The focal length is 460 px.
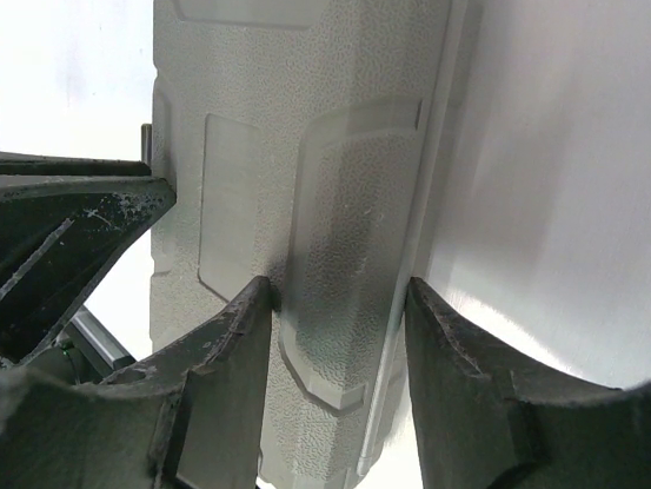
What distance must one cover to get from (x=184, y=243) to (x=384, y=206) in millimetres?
97

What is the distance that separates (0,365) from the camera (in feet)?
0.479

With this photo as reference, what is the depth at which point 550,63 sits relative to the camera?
124 millimetres

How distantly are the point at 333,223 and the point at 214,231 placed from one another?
0.198 ft

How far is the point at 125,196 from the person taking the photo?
168 millimetres

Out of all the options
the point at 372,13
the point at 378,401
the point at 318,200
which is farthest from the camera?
the point at 378,401

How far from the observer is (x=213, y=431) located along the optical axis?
0.074 metres

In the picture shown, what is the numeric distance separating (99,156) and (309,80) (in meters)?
0.278

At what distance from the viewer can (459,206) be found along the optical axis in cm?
15.0

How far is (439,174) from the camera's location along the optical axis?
0.146m

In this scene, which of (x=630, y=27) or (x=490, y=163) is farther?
(x=490, y=163)

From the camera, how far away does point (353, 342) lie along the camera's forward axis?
0.455 ft

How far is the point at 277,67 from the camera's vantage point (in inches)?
5.26

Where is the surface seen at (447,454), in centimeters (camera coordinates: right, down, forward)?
(2.4, 4.1, 8.9)

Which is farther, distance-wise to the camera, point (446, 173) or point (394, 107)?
point (446, 173)

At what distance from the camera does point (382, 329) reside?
14.2cm

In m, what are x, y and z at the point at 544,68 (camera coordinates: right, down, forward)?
(0.062, -0.050, 0.125)

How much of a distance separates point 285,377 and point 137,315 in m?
0.230

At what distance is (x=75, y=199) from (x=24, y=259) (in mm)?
25

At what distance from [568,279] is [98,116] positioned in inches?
13.08

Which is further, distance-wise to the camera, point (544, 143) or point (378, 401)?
point (378, 401)

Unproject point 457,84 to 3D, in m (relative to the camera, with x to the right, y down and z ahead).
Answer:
(0.040, -0.048, 0.135)

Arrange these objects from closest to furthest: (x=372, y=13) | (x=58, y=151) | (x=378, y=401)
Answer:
(x=372, y=13)
(x=378, y=401)
(x=58, y=151)
